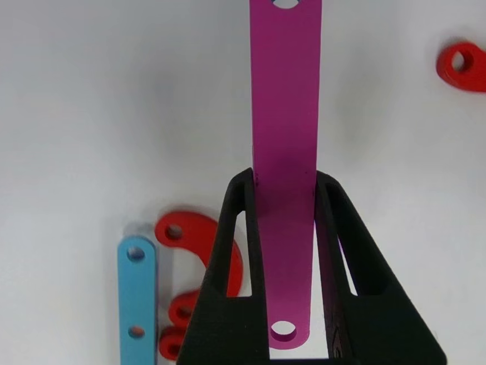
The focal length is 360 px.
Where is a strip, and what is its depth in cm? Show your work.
Position in the image: (285, 100)
Opposite edges: (253, 175), (315, 175)
Size in the image = 315 - 253 = 62 px
Actual size ≈ 2.1 cm
Depth = focal length * actual size / size in the image = 360 * 2.1 / 62 = 12.2 cm
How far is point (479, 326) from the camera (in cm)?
22.1
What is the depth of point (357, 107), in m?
0.180
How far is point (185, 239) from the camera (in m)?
0.191
